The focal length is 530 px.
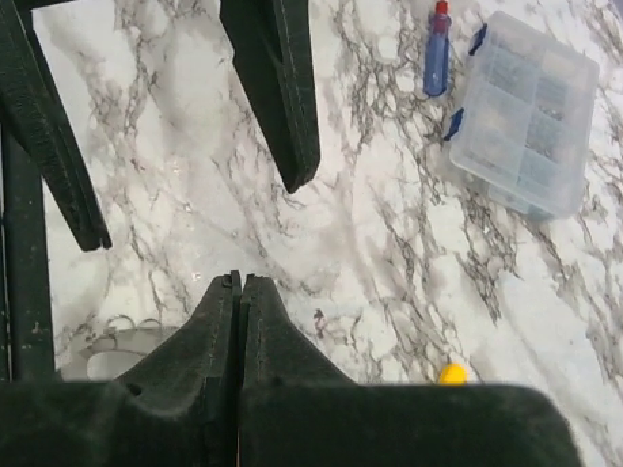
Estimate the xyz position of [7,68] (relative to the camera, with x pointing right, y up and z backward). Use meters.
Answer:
(-0.060, 0.033, -0.100)

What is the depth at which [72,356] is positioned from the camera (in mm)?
382

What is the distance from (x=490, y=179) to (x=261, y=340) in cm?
46.3

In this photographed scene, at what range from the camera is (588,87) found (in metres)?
0.58

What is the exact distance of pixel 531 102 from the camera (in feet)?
1.80

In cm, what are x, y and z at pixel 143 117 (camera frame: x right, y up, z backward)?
(-14.9, 10.3, -45.8)

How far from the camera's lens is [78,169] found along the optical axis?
11.4cm

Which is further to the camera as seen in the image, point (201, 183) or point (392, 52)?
point (392, 52)

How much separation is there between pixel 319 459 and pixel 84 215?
0.10 m

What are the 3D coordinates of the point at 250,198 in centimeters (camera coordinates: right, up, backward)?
(-5.4, 3.1, -46.6)

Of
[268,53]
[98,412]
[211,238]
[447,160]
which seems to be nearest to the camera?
[98,412]

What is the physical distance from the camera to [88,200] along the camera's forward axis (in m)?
0.12

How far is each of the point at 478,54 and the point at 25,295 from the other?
482 mm

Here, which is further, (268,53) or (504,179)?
(504,179)

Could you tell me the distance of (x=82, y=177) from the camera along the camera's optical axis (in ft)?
0.38

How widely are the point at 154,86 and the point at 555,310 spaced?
43.4 cm

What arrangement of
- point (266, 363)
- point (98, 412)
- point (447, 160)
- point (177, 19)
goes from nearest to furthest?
point (98, 412), point (266, 363), point (177, 19), point (447, 160)

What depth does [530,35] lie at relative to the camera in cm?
58.2

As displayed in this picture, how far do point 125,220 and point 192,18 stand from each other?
0.22 metres

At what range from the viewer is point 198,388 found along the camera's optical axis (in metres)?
0.07

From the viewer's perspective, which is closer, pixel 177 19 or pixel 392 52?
pixel 177 19

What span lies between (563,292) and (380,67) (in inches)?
11.42

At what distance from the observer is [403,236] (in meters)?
0.50
